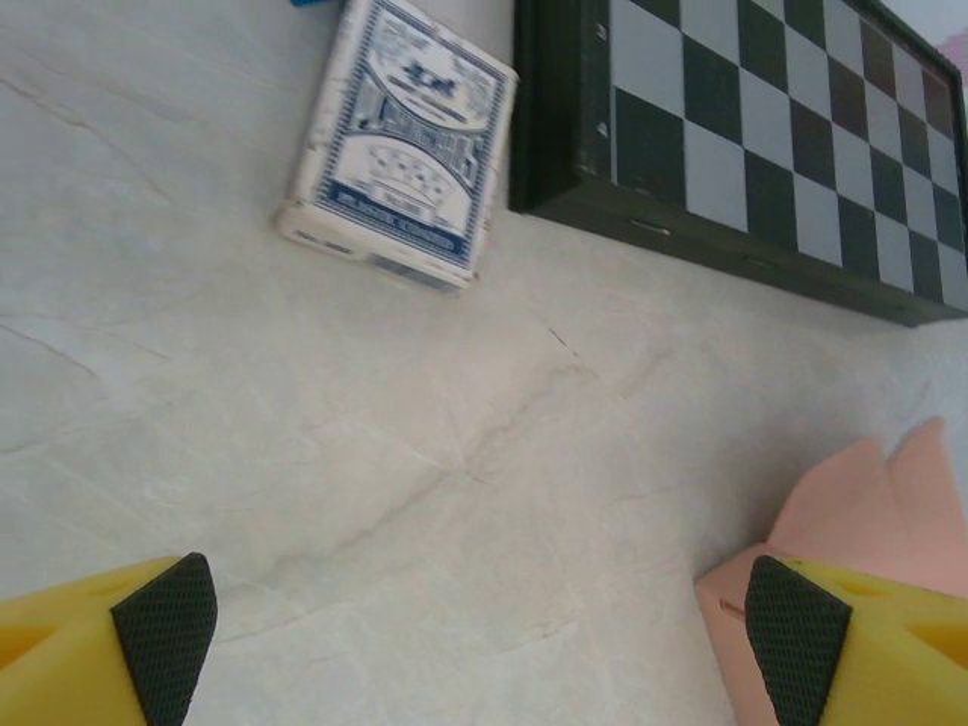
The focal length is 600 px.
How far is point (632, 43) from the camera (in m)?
0.229
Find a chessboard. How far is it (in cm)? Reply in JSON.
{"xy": [775, 142], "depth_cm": 27.7}
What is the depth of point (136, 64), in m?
0.172
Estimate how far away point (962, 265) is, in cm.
38.3
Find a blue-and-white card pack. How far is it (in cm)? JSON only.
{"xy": [395, 182], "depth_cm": 19.0}
